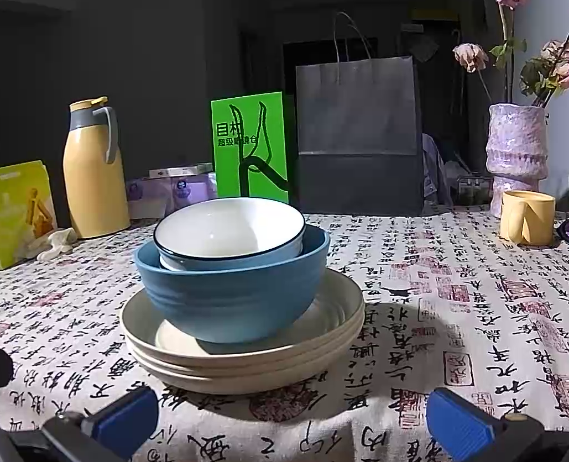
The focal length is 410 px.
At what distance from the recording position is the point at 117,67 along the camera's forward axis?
10.274 ft

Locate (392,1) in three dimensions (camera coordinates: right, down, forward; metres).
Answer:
(1.115, -2.504, 3.810)

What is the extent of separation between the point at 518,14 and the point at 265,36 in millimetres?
3269

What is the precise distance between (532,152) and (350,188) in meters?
0.393

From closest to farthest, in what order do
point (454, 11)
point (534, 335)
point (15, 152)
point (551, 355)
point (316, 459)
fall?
point (316, 459) → point (551, 355) → point (534, 335) → point (15, 152) → point (454, 11)

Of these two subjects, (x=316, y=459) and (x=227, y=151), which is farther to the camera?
(x=227, y=151)

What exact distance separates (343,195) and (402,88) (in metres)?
0.261

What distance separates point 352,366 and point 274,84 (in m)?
4.748

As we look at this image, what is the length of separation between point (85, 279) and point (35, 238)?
0.333m

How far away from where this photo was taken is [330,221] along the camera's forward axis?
806mm

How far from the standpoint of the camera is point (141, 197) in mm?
1022

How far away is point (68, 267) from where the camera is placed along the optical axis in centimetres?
65.3

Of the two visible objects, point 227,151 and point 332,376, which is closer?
point 332,376

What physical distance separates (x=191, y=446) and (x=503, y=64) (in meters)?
0.777

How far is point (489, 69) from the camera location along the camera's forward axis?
226.9cm

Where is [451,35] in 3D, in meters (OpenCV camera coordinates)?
(1.360, -1.690, 2.977)

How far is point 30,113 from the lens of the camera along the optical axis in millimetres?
2859

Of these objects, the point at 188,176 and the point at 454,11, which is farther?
the point at 454,11

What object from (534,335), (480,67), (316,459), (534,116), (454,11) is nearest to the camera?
(316,459)

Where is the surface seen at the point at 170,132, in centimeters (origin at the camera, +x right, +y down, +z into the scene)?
(-92.2, -81.6, 320.5)

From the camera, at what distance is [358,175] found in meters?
0.846

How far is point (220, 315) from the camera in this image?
10.31 inches

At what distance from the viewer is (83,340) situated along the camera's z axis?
14.55 inches
